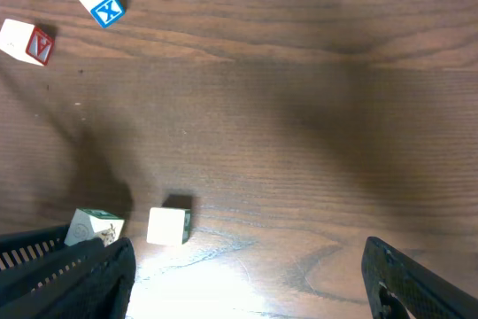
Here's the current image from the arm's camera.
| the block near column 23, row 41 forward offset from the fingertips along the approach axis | 223mm |
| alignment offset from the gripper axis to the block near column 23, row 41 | left 214mm, then up 60mm |
